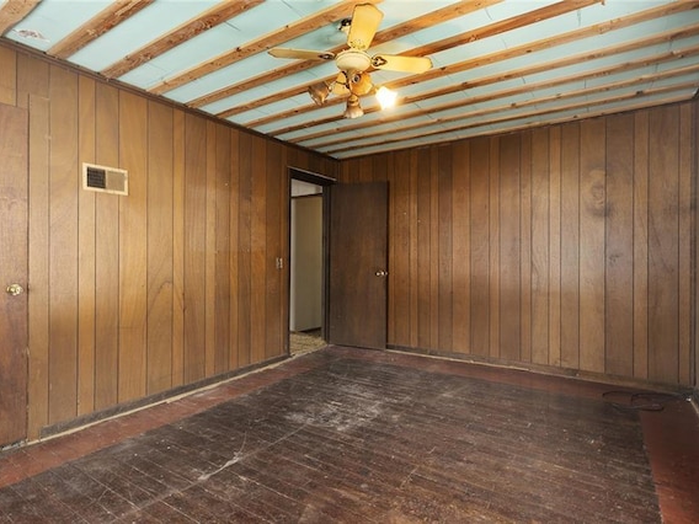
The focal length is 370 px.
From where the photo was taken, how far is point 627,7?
77.8 inches

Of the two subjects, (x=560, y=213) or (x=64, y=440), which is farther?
(x=560, y=213)

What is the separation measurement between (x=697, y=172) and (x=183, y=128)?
4692mm

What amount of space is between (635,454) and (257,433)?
2.51 metres

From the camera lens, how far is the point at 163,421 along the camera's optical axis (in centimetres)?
291

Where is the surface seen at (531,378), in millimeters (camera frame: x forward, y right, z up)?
(3741, 1897, -1212)

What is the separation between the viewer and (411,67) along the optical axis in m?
2.14

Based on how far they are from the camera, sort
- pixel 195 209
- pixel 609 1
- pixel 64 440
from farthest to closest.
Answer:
1. pixel 195 209
2. pixel 64 440
3. pixel 609 1

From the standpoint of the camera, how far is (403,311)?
4.94 meters

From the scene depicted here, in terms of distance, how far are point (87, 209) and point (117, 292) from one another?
0.67 metres

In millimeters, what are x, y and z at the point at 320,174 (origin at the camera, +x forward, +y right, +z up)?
(5158, -392, 1227)

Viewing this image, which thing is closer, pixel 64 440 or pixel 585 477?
pixel 585 477

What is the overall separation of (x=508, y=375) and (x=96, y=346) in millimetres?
3793

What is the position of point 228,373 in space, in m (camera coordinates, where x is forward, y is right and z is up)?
(3.91, -1.26, -1.16)

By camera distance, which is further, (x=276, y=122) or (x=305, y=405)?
(x=276, y=122)

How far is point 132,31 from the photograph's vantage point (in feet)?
7.72

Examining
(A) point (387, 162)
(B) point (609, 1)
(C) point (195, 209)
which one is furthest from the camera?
(A) point (387, 162)

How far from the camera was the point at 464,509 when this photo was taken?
1.81m

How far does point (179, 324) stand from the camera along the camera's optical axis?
11.5 ft

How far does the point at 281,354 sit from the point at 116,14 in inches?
138

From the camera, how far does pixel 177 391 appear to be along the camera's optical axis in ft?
11.3

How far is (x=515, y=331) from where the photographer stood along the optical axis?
4.10 metres

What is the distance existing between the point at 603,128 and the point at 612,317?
1.91 metres
